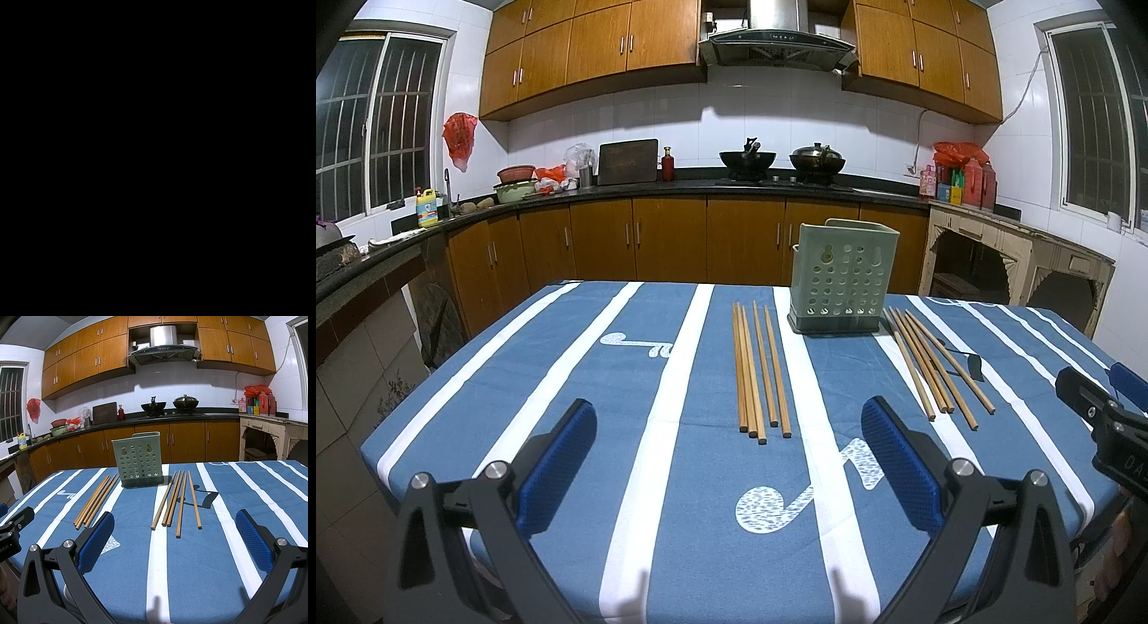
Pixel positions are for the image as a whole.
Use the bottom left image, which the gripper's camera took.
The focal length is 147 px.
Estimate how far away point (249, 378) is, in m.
1.740
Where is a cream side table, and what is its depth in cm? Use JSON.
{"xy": [287, 434], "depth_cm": 72.1}
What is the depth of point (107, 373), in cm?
145.9
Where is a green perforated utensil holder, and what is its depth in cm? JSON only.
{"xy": [139, 460], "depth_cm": 39.6}
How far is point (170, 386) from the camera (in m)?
1.827
